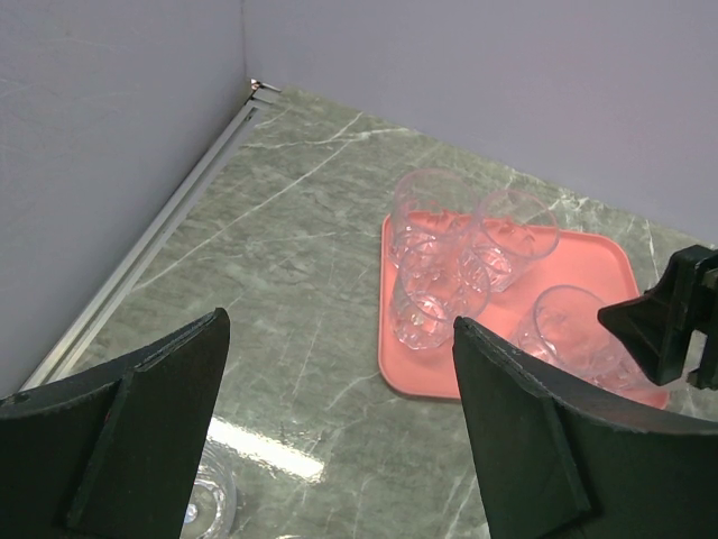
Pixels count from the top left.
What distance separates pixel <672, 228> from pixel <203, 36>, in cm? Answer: 64.5cm.
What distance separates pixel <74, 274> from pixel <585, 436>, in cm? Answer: 47.5cm.
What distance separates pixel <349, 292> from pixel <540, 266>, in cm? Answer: 23.3cm.
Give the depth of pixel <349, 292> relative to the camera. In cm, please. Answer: 46.7cm.
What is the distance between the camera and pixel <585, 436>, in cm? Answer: 6.4cm.
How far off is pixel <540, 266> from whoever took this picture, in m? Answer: 0.519m.
